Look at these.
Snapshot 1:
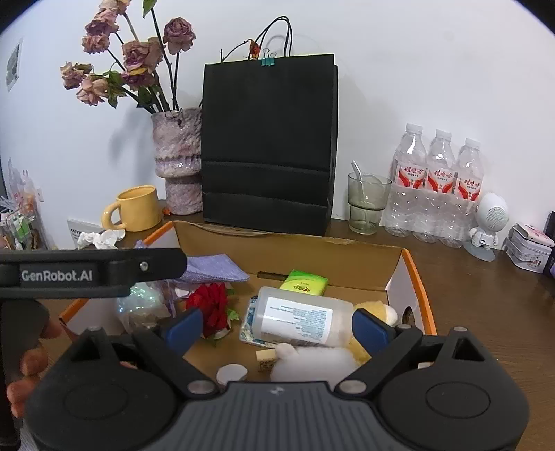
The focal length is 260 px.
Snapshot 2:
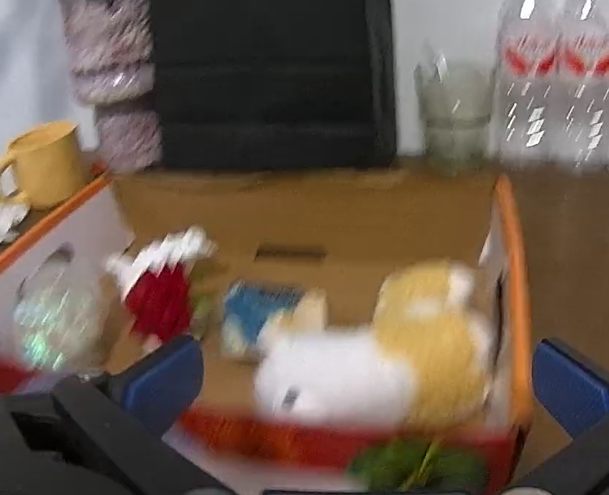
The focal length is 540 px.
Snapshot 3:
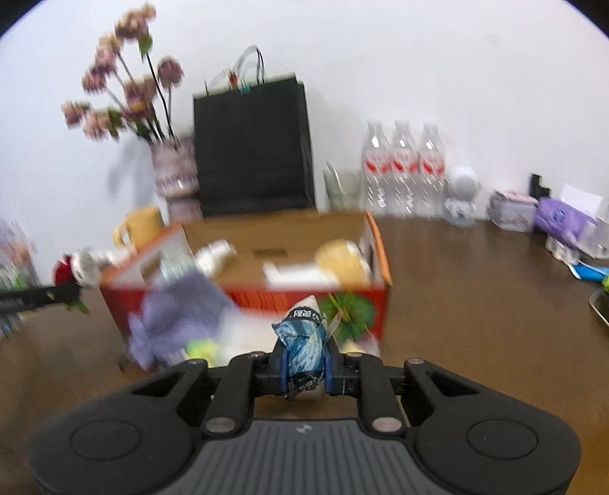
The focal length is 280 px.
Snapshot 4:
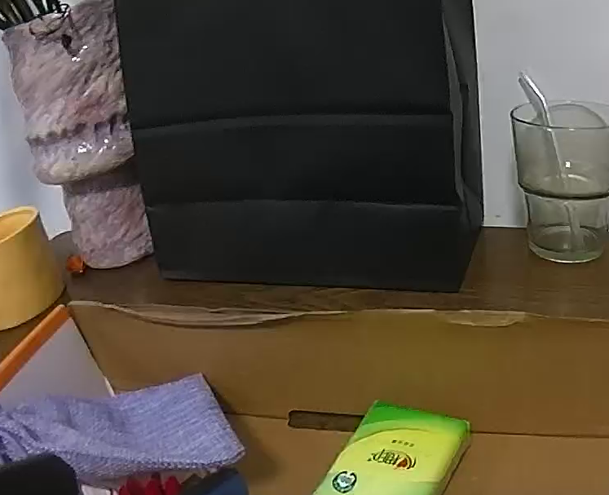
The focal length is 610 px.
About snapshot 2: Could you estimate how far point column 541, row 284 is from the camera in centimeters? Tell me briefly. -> 37.2 cm, roughly.
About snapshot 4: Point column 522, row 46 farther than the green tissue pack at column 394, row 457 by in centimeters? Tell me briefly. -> About 17.9 cm further away.
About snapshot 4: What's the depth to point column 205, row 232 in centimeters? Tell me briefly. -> It's about 47.6 cm away.
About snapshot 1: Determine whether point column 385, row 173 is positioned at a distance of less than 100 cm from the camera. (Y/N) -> Y
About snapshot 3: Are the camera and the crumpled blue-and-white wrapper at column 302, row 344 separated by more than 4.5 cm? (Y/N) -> Y
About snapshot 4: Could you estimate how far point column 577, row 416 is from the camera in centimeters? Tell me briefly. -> Point column 577, row 416 sits about 26.1 cm away.
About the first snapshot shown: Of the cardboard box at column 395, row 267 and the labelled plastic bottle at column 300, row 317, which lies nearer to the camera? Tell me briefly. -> The labelled plastic bottle is the nearer one.
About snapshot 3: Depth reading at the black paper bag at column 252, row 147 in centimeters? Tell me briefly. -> The camera is 54.4 cm from the black paper bag at column 252, row 147.
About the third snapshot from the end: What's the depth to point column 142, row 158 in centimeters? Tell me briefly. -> 66.0 cm, roughly.
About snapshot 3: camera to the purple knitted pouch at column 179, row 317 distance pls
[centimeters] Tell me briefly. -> About 25.6 cm.
